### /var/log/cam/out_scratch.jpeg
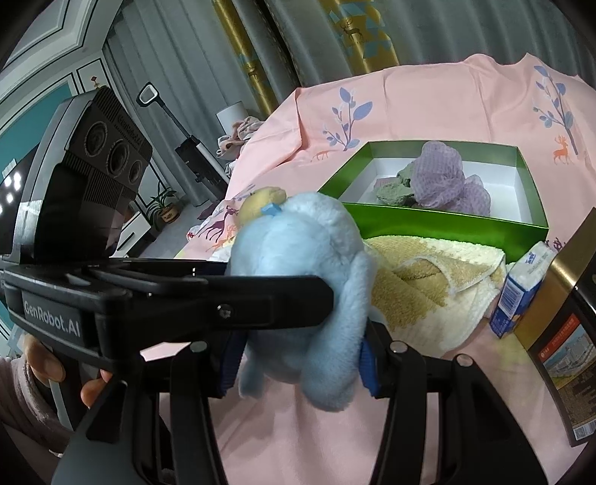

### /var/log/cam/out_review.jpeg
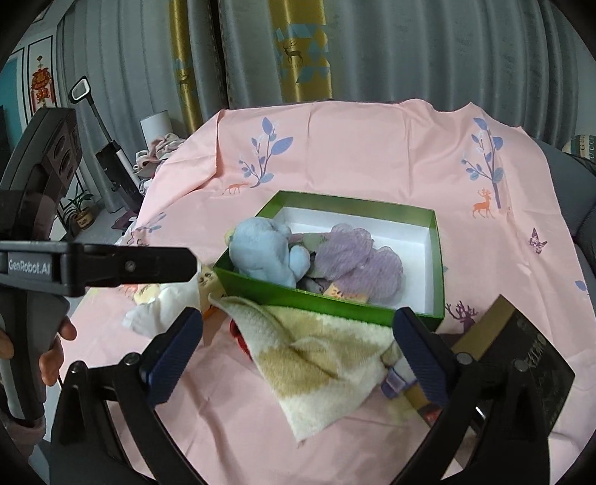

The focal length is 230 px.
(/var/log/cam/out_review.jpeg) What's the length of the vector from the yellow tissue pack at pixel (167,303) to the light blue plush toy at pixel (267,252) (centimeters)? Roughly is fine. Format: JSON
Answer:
{"estimate_cm": 15}
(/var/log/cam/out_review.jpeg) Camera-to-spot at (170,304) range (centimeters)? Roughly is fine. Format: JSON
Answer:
{"estimate_cm": 26}
